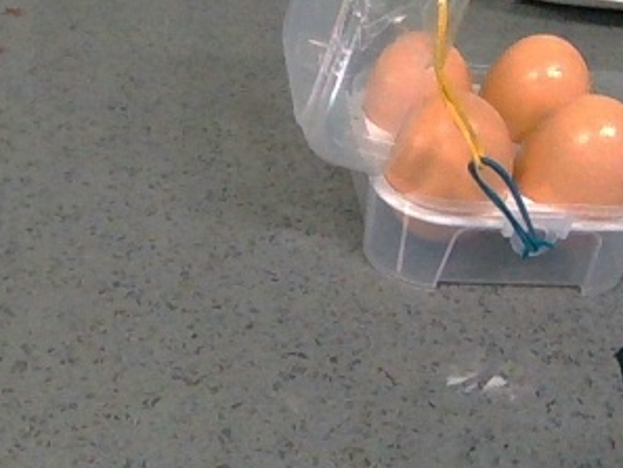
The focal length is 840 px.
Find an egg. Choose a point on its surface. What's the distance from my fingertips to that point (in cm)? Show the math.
Where the fingertips would meet: at (281, 338), depth ≈ 10.2 cm
Egg: at (584, 158), depth ≈ 26.3 cm
Ahead = object depth − fingertip depth = 26.3 − 10.2 = 16.1 cm
Right of the fingertips ≈ 11.0 cm
Down from the fingertips ≈ -2.2 cm
Total distance = √(ahead² + right² + down²) = √(16.1² + 11.0² + (-2.2)²) = 19.6 cm
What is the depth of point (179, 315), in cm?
26.7
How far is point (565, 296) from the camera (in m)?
0.283
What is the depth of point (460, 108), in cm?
26.8
